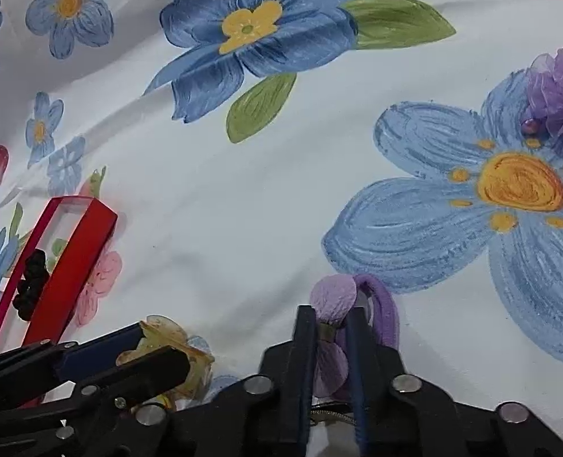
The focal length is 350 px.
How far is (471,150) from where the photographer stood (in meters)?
0.15

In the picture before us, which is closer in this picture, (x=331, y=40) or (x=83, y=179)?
(x=331, y=40)

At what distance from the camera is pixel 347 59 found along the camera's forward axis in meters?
0.24

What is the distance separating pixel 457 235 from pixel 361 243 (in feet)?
0.14

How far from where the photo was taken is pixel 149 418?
0.07 m

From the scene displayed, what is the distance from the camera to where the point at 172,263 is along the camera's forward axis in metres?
0.21

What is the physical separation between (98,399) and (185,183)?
172 mm

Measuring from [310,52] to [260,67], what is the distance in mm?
45

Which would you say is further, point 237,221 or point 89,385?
point 237,221

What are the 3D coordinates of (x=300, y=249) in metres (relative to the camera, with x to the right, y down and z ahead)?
(0.009, 0.010, 0.167)

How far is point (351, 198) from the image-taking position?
0.17 meters

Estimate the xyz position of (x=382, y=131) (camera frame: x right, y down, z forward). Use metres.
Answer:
(0.056, -0.055, 0.189)

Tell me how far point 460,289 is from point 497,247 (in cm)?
2.1

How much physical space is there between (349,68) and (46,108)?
540 mm

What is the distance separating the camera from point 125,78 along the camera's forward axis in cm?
42.4

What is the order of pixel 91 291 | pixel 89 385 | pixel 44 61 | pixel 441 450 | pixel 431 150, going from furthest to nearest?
pixel 44 61, pixel 91 291, pixel 431 150, pixel 89 385, pixel 441 450

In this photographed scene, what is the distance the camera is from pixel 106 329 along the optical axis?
22.2cm

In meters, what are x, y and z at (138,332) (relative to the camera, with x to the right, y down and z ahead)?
(-0.074, 0.052, 0.166)

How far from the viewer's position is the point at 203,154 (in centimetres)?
26.0

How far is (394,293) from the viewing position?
130 mm

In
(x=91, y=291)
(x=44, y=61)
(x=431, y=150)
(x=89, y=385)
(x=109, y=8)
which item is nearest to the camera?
(x=89, y=385)

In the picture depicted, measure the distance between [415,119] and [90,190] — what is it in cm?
34.6

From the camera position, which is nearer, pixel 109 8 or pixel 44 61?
pixel 109 8
